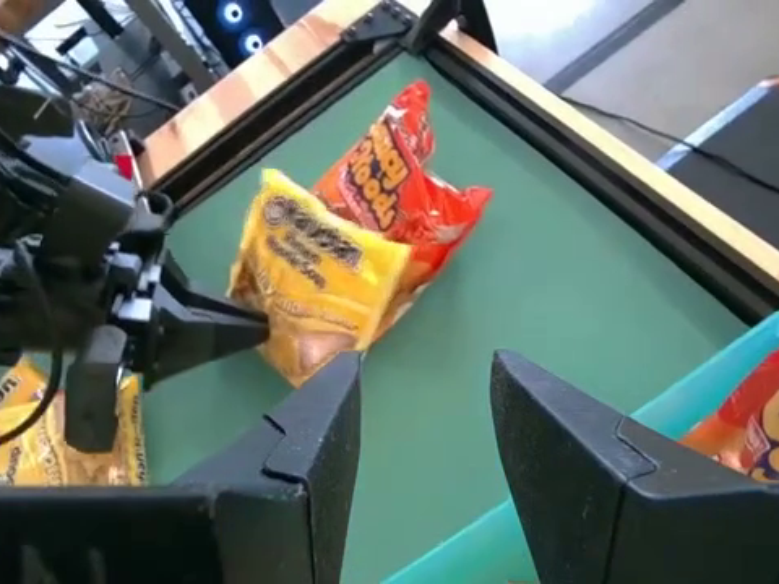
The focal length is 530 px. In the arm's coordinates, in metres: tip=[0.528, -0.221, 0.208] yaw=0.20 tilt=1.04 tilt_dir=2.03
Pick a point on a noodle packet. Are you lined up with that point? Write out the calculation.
Noodle packet: pixel (378, 188)
Spot straight below the gripper: (571, 542)
Offset right in the image ≈ -0.071 m
Offset up in the image ≈ 0.201 m
Image right, in the arm's axes = (cos(yaw), sin(yaw)) = (cos(0.20), sin(0.20)) = (0.980, 0.199)
Image up, in the arm's axes = (-sin(yaw), cos(yaw)) = (-0.199, 0.980)
Move = offset right × image right + offset up × image up = -0.071 × (0.980, 0.199) + 0.201 × (-0.199, 0.980) = (-0.110, 0.183) m
Target = tip + move = (0.528, -0.221) + (-0.110, 0.183) = (0.418, -0.038) m
Length of the move = √((-0.110)² + 0.183²) = 0.214 m
Lined up (within 0.02 m)? 0.214 ≥ 0.02, so no
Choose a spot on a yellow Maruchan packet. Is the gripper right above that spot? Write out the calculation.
Yellow Maruchan packet: pixel (317, 268)
Spot straight below the gripper: (571, 542)
Offset right in the image ≈ -0.114 m
Offset up in the image ≈ 0.153 m
Image right, in the arm's axes = (cos(yaw), sin(yaw)) = (cos(0.20), sin(0.20)) = (0.980, 0.199)
Image up, in the arm's axes = (-sin(yaw), cos(yaw)) = (-0.199, 0.980)
Move = offset right × image right + offset up × image up = -0.114 × (0.980, 0.199) + 0.153 × (-0.199, 0.980) = (-0.142, 0.127) m
Target = tip + move = (0.528, -0.221) + (-0.142, 0.127) = (0.386, -0.094) m
Length of the move = √((-0.142)² + 0.127²) = 0.191 m
Lined up (within 0.02 m)? 0.191 ≥ 0.02, so no
